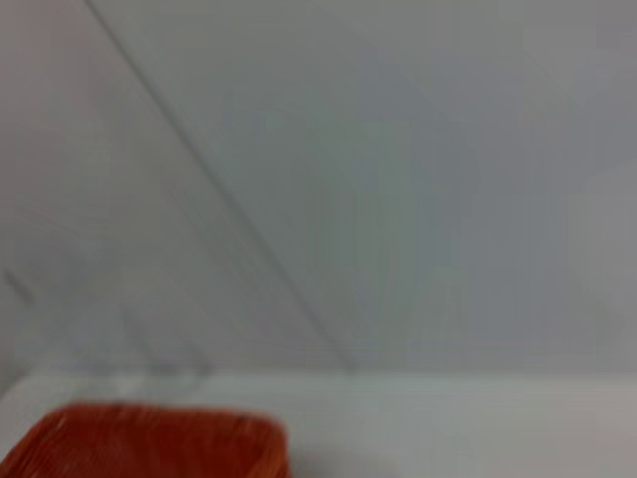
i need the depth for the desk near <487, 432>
47.3 centimeters
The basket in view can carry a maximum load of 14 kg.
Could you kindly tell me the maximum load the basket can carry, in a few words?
14 kg
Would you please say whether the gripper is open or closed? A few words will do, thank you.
Can't tell; no gripper in view
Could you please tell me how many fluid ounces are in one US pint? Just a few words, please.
16 US fluid ounces
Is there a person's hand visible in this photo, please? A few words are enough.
No, there isn't
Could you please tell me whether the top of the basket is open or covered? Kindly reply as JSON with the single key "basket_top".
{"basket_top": "open"}
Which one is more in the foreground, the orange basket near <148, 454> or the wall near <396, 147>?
the wall
